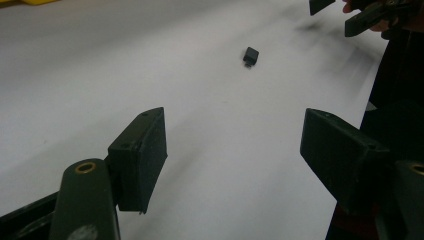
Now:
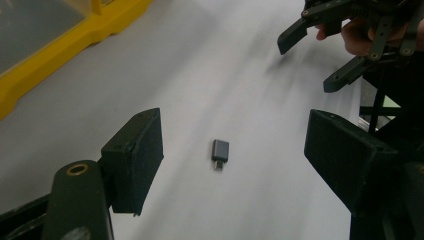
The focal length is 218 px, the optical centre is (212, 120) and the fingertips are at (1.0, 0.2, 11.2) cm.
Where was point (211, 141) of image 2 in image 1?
[244, 50]
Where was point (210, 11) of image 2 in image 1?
out of view
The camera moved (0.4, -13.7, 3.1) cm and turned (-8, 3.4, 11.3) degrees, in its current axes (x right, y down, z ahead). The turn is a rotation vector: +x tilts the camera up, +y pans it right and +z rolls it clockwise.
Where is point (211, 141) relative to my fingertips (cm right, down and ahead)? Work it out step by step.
In image 1: (244, 50)
Lens distortion: small
With the camera's turn undone = (244, 50) rotated by (8, -3.4, -11.3) degrees = (214, 11)
Disparity in y = 11 - 141 = -130 px
Pixels from centre = 11 - 120 = -109 px
Depth = (focal length * move down - pixels from centre * move ahead) / disparity = (218 * (-13.7) - (-109) * 3.1) / (-130) = (-2986.6 - (-337.9)) / (-130) = -2648.7 / (-130) = 20.4 cm
Right of the camera = (x - centre x) * depth / focal length = (211 - 212) * 20.4 / 218 = -0.1 cm
Down from the camera = (y - centre y) * depth / focal length = (141 - 120) * 20.4 / 218 = 2.0 cm
Offset = (right, down, depth) - fingertips = (-0.1, 2.0, 20.4) - (1.0, 0.2, 11.2) = (-1.1, 1.8, 9.2) cm
Between the fingers? no
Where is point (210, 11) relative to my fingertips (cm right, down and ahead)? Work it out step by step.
In image 1: out of view, so can't triangulate
Depth ~ 29.0 cm
Right of the camera = (x - centre x) * depth / focal length = (210 - 212) * 29.0 / 218 = -0.3 cm
Down from the camera = (y - centre y) * depth / focal length = (11 - 120) * 29.0 / 218 = -14.5 cm
Offset = (right, down, depth) - fingertips = (-0.3, -14.5, 29.0) - (1.0, 0.2, 11.2) = (-1.3, -14.7, 17.8) cm
Between the fingers? no
